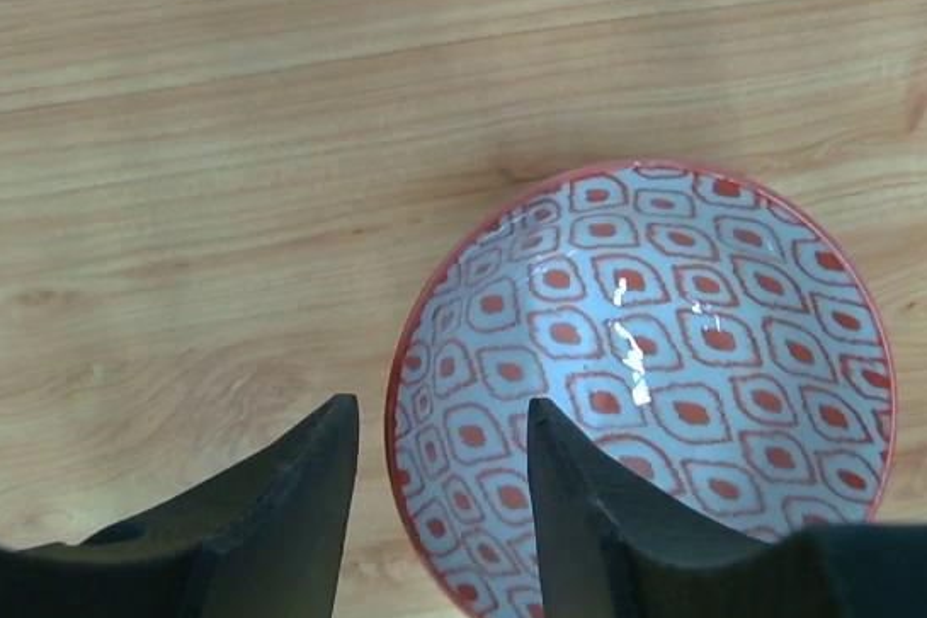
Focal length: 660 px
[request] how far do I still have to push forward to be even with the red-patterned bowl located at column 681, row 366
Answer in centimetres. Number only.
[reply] 2.9
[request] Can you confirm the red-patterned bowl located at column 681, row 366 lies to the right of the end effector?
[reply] yes
